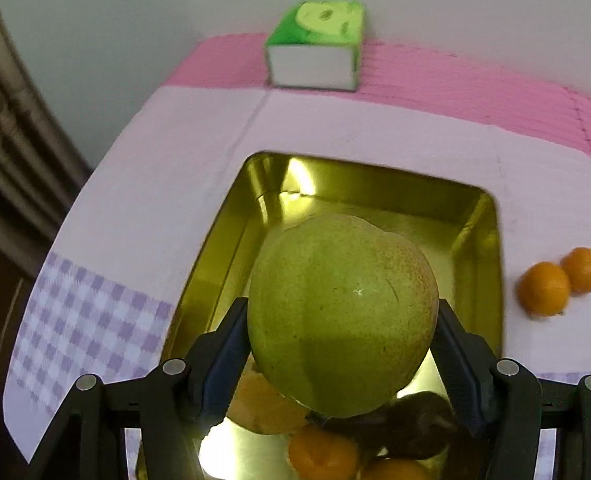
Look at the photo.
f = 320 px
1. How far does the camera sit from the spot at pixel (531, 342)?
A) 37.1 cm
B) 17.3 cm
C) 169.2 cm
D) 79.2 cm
B
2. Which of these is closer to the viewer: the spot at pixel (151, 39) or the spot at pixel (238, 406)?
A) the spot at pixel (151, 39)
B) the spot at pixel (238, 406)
B
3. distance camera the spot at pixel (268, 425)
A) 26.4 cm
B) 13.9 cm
B
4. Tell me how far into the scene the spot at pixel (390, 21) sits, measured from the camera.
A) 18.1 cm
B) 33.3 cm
B
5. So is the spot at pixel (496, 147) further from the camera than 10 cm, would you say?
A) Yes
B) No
A
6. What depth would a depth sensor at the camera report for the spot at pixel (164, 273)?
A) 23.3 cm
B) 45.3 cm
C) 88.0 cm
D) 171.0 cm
A
